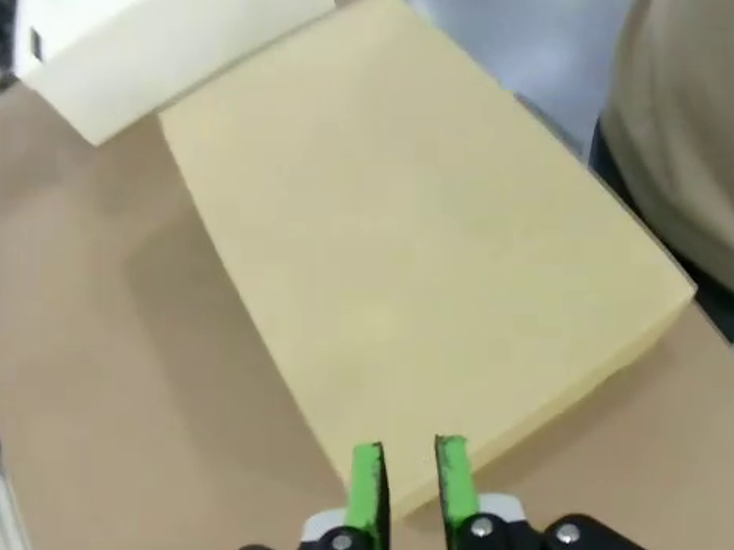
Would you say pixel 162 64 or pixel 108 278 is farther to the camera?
pixel 162 64

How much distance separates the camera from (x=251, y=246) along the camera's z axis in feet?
1.128

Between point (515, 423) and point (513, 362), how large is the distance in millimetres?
31

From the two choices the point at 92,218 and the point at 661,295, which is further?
the point at 92,218

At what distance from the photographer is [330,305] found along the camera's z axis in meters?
0.316

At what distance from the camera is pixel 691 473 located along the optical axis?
0.334m

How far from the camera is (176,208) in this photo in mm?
528

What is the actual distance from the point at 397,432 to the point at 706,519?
0.790 ft

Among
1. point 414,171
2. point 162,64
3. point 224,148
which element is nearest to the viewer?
point 414,171

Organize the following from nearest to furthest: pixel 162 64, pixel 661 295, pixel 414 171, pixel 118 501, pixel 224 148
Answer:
1. pixel 661 295
2. pixel 414 171
3. pixel 224 148
4. pixel 118 501
5. pixel 162 64

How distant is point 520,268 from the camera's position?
0.987 feet

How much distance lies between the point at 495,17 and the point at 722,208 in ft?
5.628

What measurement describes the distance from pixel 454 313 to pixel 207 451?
242 millimetres

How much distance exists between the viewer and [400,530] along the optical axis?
1.198 ft

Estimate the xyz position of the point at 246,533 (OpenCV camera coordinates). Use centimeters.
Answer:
(-9.2, 19.2, 38.6)

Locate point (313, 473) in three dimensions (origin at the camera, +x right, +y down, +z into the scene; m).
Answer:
(-0.041, 0.144, 0.395)

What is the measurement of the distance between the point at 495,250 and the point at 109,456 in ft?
1.185

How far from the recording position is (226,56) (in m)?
0.599

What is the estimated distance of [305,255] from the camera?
1.091 feet

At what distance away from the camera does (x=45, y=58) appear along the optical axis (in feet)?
1.554

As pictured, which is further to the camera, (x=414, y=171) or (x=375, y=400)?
(x=414, y=171)

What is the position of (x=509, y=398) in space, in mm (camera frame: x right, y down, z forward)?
(71, 62, 273)

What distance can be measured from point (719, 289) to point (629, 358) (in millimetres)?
294
